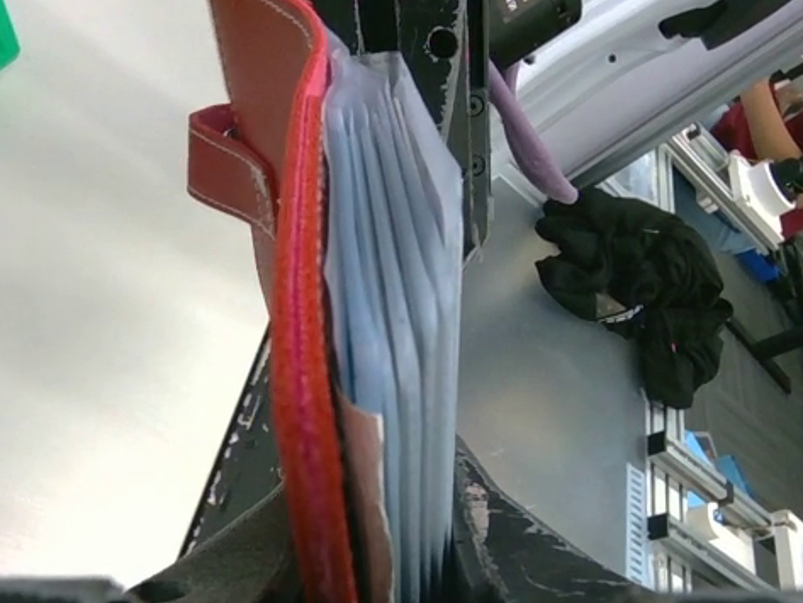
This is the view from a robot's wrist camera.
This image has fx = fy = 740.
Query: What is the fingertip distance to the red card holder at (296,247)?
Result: Close to 75 millimeters.
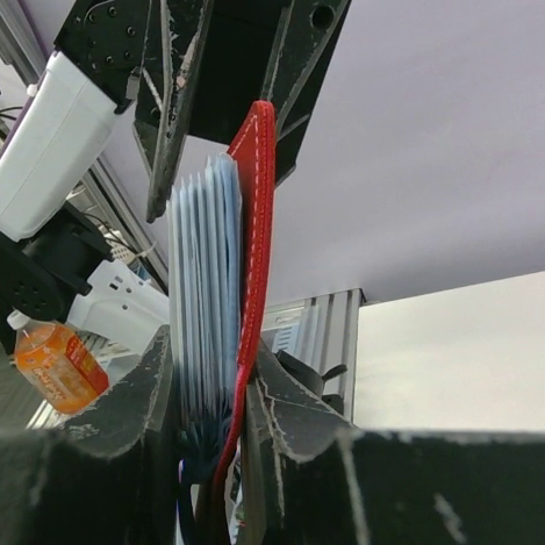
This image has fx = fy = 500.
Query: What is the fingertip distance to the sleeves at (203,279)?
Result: Close to 40 millimeters.
